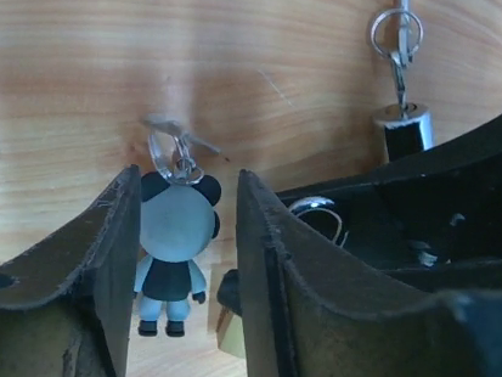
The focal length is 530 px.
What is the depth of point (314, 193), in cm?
17.5
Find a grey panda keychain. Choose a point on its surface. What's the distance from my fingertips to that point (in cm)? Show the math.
Where the fingertips would meet: pixel (189, 182), depth ≈ 14.9 cm
Grey panda keychain: pixel (179, 187), depth ≈ 17.4 cm
Ahead = object depth − fingertip depth = 17.4 − 14.9 = 2.5 cm
Right of the fingertips ≈ -0.4 cm
Down from the fingertips ≈ 0.5 cm
Distance = √(ahead² + right² + down²) = √(2.5² + (-0.4)² + 0.5²) = 2.6 cm
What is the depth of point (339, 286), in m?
0.074
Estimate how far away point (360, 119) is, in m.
0.207
